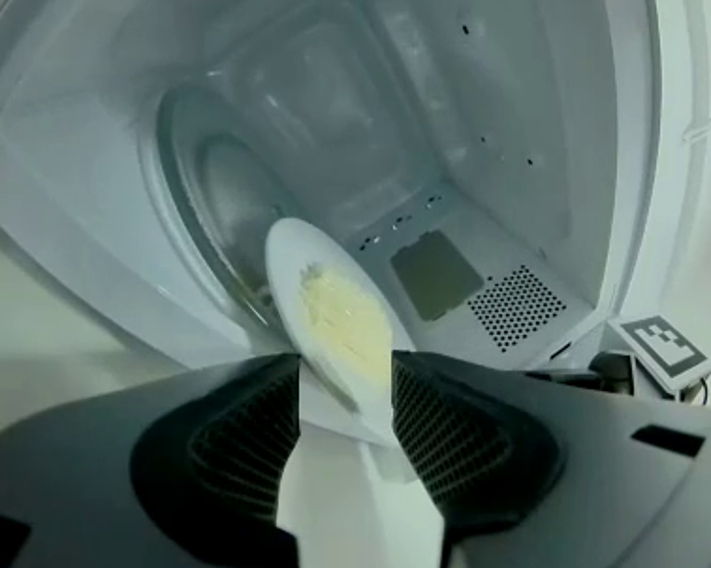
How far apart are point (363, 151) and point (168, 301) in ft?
0.932

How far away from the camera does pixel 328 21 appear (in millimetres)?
209

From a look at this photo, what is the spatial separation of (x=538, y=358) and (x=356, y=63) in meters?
0.333

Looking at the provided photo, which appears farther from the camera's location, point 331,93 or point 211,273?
point 331,93

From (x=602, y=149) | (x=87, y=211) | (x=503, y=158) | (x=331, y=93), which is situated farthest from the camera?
(x=331, y=93)

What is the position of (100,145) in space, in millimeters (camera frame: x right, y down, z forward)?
(-102, -49, 81)

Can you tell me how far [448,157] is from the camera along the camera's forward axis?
318mm

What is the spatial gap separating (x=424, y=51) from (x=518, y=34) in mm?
137

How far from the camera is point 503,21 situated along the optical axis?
3.87 inches

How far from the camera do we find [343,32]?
219 millimetres

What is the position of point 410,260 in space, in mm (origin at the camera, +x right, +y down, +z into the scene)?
(63, -26, 324)

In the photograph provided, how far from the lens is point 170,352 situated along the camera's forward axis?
0.116 metres

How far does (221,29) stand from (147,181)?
182mm

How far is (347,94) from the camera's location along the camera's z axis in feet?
0.874

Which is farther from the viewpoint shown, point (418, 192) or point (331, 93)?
point (418, 192)

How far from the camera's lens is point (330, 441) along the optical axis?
0.225 metres

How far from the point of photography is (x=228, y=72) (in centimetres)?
22.5

